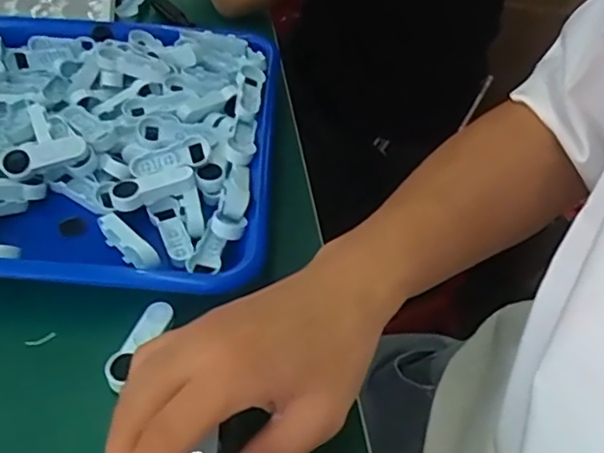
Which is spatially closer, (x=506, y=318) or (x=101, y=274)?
(x=101, y=274)

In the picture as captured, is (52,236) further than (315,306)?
Yes

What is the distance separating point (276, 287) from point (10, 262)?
0.142m

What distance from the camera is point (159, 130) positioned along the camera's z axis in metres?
0.387

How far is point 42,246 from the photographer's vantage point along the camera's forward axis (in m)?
0.348

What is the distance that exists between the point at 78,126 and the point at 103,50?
0.218 ft

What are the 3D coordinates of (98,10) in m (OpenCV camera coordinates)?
(-0.175, -0.185, 0.516)

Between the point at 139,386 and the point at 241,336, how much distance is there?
4.7 centimetres

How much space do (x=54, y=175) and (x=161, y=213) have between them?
0.071 m

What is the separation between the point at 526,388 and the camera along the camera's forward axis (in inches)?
10.48

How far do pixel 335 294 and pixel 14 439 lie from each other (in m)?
0.216

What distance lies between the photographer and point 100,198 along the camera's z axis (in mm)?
364

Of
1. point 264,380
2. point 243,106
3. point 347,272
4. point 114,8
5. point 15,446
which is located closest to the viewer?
point 264,380

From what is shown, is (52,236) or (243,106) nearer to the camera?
(52,236)

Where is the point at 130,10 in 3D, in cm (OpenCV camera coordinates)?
(-15.2, -19.2, 53.5)

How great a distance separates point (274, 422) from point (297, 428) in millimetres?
11

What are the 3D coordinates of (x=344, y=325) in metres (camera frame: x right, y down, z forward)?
(0.017, 0.040, 0.248)

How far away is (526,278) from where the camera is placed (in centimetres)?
44.2

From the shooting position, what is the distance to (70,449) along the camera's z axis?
13.83 inches

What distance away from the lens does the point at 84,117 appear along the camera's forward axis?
1.293 ft

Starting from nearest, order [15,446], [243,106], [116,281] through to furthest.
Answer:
[116,281], [15,446], [243,106]

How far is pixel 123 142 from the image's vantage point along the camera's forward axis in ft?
1.259

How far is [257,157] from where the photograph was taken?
14.88 inches
